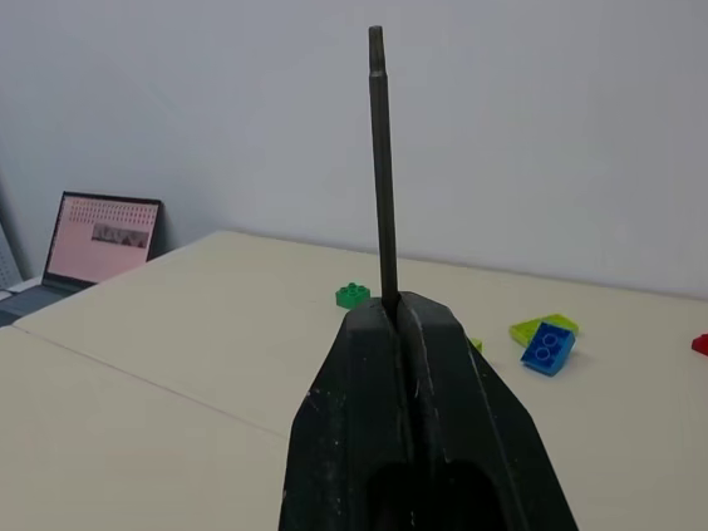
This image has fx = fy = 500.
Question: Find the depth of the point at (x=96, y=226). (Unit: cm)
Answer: 105.4 centimeters

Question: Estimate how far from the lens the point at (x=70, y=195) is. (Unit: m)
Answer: 1.106 meters

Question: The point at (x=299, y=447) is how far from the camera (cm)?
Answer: 6.3 centimeters

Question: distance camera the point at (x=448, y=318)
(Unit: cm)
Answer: 8.1 centimeters

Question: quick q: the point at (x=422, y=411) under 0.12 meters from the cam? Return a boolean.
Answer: true

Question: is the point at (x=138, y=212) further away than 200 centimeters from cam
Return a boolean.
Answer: false

